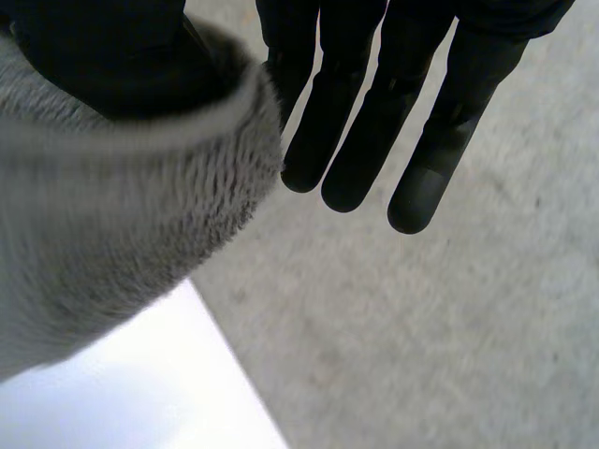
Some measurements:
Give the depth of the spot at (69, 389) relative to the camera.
The camera is 0.383 m from the spot at (69, 389).
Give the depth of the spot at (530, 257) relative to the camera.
The camera is 0.592 m from the spot at (530, 257).
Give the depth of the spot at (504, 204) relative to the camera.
The camera is 0.608 m from the spot at (504, 204).
